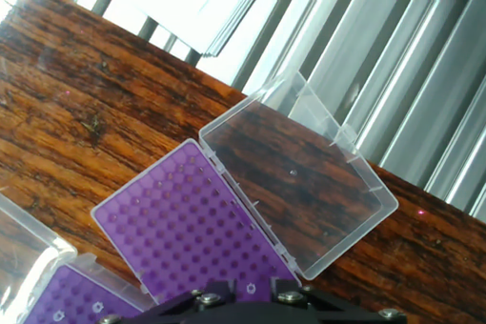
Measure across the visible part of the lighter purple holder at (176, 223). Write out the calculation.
Real size: about 8.1 cm
Edges: (142, 282), (244, 207)
Apparent size = sqrt((244 - 142)^2 + (282 - 207)^2) = 127 px
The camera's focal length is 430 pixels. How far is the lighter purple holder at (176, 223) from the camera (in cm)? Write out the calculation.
Depth = focal length * real size / apparent size = 430 * 8.1 / 127 = 27.4 cm
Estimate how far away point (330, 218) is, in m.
0.32
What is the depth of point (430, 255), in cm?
32.4
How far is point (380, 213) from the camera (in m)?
0.31
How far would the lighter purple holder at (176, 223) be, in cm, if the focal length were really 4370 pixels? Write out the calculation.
Depth = focal length * real size / apparent size = 4370 * 8.1 / 127 = 278.7 cm
